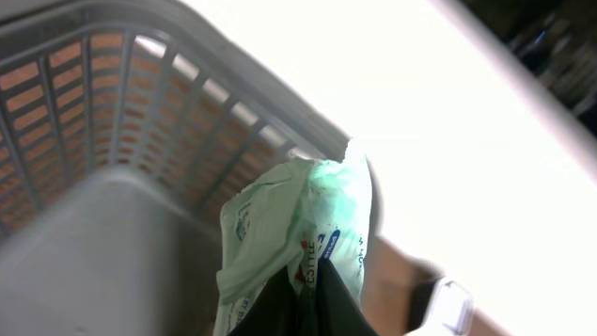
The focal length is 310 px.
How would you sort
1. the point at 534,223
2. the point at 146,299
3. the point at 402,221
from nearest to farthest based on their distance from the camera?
the point at 146,299, the point at 534,223, the point at 402,221

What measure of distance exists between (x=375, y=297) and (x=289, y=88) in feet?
1.501

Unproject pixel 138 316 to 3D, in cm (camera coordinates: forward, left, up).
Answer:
(34.7, 18.2, -17.0)

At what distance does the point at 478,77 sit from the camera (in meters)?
0.399

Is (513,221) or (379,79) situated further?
(513,221)

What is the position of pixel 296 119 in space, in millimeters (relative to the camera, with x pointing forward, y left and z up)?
(291, 2, 46)

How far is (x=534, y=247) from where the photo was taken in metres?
0.529

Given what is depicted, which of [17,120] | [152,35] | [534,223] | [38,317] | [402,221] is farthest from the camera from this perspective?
[402,221]

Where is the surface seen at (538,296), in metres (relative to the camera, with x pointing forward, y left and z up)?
(0.599, -0.479, -0.255)

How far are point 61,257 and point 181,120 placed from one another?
7.93 inches

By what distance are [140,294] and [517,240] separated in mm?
602

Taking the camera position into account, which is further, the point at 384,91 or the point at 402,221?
the point at 402,221

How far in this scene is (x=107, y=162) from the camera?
0.384 metres

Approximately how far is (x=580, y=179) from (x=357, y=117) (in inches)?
13.00

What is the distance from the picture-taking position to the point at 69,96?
0.261 metres

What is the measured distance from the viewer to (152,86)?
12.09 inches

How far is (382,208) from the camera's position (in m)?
0.610

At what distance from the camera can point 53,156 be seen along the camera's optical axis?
0.293 meters

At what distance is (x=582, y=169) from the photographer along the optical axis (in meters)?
0.420

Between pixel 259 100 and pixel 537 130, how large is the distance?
1.263 ft

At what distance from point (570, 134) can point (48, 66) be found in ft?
1.895

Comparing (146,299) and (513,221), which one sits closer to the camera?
(146,299)

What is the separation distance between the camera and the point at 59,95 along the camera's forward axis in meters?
0.251
